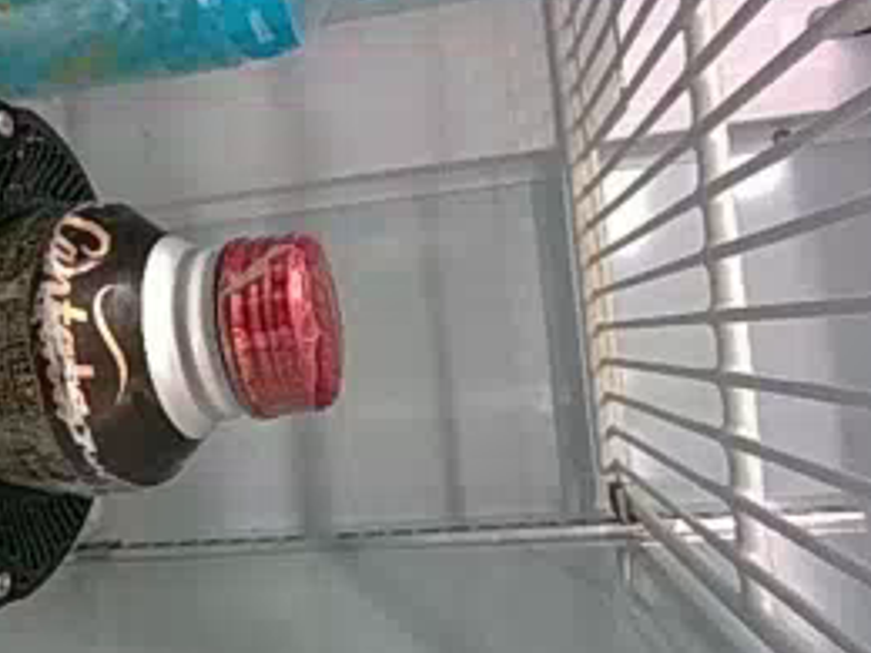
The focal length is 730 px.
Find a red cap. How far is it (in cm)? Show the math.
Pixel: (276, 293)
Endpoints: (268, 238), (290, 414)
Span in the image = √((290 − 268)² + (414 − 238)²) = 177 px
Actual span ≈ 3.7 cm
Distance = focal length × actual span / span in the image = 730 × 3.7 / 177 = 15.3 cm
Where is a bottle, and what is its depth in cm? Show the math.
Pixel: (35, 349)
Endpoints: (31, 219), (31, 483)
Span in the image = 483 − 219 = 264 px
Actual span ≈ 5.3 cm
Distance = focal length × actual span / span in the image = 730 × 5.3 / 264 = 14.7 cm
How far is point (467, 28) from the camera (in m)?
0.38
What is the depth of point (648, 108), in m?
0.36
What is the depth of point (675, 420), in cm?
24.7
